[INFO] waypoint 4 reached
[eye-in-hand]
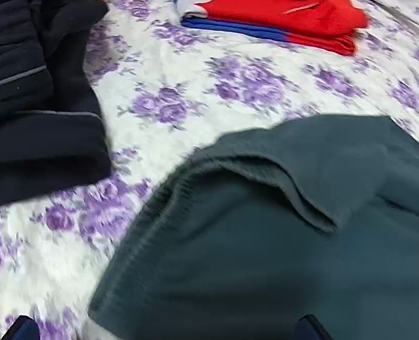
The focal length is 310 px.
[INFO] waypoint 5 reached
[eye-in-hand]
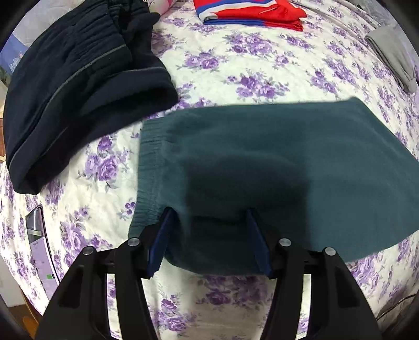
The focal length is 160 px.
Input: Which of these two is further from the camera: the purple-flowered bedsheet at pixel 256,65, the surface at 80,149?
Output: purple-flowered bedsheet at pixel 256,65
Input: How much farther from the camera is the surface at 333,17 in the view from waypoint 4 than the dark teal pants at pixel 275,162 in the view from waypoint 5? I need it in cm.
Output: 22.1
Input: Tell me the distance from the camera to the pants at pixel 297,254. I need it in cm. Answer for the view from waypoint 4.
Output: 18.3
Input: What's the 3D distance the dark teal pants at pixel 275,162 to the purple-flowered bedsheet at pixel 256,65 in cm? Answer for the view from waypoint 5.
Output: 12.9
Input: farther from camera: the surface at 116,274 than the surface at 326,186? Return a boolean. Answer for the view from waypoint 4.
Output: false
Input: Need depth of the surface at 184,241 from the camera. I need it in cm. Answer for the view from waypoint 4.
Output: 17.9
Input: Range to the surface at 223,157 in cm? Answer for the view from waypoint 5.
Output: 11.8
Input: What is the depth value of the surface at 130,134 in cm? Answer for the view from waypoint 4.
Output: 21.7
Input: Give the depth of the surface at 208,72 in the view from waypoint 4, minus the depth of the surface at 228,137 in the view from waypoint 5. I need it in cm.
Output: 14.2
